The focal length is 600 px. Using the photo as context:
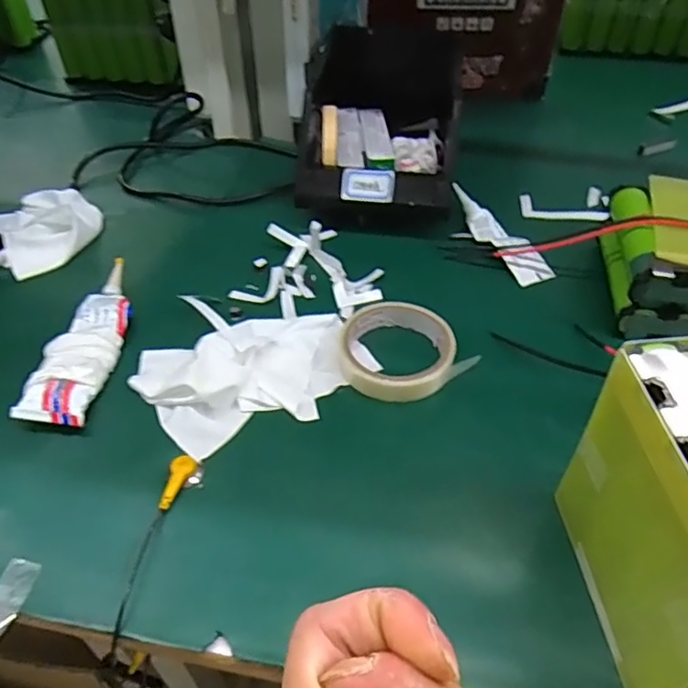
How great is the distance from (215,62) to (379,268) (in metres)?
0.321

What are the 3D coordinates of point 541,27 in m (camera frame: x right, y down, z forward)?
(0.246, -0.393, 0.752)

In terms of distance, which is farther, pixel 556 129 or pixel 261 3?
pixel 556 129

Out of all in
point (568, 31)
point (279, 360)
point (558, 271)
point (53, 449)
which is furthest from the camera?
point (568, 31)

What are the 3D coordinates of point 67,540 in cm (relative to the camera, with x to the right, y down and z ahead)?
(-17.8, 12.7, 38.9)

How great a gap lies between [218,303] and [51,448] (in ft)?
0.592

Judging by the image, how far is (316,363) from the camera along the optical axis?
0.481 metres

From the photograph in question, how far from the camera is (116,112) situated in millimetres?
833

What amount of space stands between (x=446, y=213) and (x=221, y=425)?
0.300 meters

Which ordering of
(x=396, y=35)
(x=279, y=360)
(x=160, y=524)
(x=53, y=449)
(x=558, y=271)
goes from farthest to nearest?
(x=396, y=35) > (x=558, y=271) > (x=279, y=360) > (x=53, y=449) > (x=160, y=524)

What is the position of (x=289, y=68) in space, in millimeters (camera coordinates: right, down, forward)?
(-60, -303, 664)

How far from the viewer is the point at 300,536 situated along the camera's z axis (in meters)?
0.407

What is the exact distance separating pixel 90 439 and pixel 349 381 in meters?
0.196

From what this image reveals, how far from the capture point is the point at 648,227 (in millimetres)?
498

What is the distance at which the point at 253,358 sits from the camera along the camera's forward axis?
485 millimetres

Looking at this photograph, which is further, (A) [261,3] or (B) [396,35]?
(B) [396,35]

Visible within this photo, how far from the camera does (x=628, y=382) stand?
11.78 inches

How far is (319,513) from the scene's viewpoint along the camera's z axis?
419 millimetres

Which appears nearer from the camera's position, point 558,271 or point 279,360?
point 279,360

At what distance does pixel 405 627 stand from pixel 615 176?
652 mm

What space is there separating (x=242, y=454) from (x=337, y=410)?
0.078m

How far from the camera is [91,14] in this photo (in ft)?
2.712

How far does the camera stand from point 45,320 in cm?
53.4
